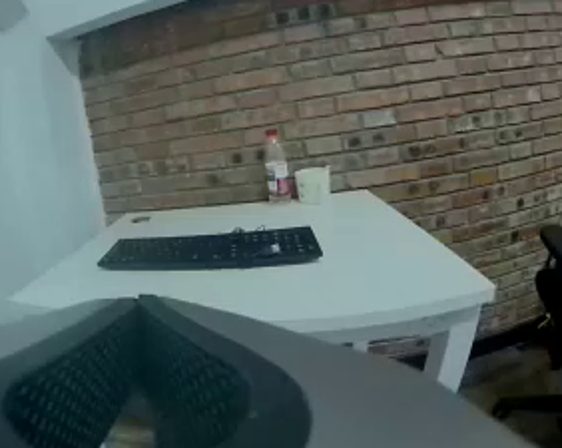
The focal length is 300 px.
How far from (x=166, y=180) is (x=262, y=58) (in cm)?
50.1

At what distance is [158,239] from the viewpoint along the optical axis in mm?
657

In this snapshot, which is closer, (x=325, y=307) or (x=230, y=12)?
(x=325, y=307)

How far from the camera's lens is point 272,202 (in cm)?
93.5

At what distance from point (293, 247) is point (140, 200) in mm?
625

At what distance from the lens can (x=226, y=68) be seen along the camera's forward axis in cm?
85.9

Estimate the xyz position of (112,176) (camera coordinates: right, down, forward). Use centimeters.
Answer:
(-57.1, -15.4, 93.0)

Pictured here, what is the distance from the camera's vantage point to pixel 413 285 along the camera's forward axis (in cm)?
48.5

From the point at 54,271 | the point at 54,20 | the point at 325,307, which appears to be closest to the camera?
the point at 325,307

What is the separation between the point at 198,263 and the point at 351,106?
67.4cm

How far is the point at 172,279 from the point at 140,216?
48.4 centimetres

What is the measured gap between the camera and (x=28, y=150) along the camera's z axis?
2.199ft

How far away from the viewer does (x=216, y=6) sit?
0.791 metres

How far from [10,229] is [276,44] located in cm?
100.1

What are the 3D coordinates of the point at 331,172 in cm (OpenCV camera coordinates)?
(16.0, -15.5, 98.8)

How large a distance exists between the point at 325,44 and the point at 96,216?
955 millimetres

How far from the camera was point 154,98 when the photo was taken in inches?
33.94

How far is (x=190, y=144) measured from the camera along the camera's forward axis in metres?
0.921

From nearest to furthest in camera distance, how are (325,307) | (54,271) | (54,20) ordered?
(325,307) → (54,271) → (54,20)

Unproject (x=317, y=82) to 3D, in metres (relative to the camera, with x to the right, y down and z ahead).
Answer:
(0.133, -0.414, 0.901)

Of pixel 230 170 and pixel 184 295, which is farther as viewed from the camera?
pixel 230 170

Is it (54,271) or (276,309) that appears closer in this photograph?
(276,309)

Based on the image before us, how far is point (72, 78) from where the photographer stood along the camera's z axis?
2.530 ft
